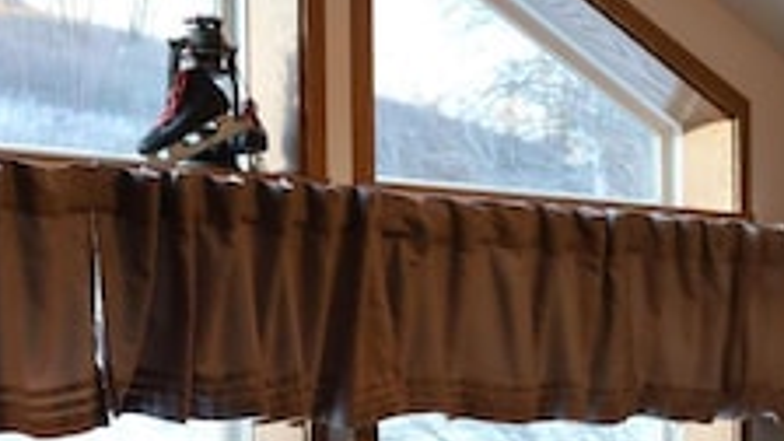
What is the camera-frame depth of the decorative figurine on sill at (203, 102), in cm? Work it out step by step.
Opposite edges: (204, 14), (204, 167)
True size across the view: about 26.2 cm
Size in the image = 167 - 14 = 153 px
Focal length: about 2330 px
Distance from the camera = focal length * true size / size in the image = 2330 * 26.2 / 153 = 399.0 cm
